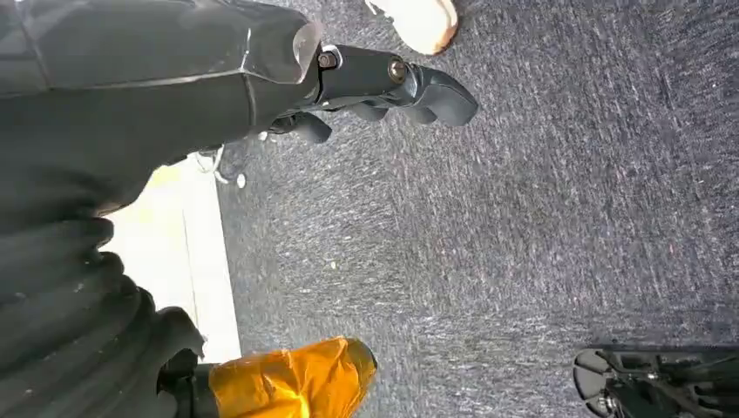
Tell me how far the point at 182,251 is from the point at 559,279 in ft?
3.523

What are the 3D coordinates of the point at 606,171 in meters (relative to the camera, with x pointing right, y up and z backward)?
(0.296, 0.058, -0.484)

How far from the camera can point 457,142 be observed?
632 mm

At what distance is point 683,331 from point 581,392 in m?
0.149

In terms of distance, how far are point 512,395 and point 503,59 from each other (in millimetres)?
529

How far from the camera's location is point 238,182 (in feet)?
3.792

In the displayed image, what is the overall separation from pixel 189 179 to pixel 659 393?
125.0 centimetres

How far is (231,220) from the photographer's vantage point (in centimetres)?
120.9

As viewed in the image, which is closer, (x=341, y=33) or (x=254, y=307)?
(x=341, y=33)

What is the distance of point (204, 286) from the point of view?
3.922 feet

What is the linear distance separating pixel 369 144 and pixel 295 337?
1.872 feet

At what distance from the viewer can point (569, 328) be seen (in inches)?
20.93

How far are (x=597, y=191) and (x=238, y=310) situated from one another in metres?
1.111

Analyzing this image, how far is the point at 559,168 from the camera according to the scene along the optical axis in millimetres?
523

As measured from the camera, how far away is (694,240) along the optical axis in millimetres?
428

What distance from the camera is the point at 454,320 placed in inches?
26.17

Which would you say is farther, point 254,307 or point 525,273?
point 254,307

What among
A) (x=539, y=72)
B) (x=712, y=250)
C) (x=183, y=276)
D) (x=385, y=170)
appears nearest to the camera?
(x=712, y=250)

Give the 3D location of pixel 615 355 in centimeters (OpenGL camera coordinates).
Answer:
(30.2, -17.9, -47.3)

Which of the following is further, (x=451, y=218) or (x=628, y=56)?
(x=451, y=218)

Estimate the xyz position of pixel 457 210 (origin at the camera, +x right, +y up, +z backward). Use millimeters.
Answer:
(134, 9, -643)

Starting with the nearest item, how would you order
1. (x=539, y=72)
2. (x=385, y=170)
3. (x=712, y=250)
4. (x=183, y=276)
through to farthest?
(x=712, y=250)
(x=539, y=72)
(x=385, y=170)
(x=183, y=276)

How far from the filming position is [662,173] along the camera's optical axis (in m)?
0.443
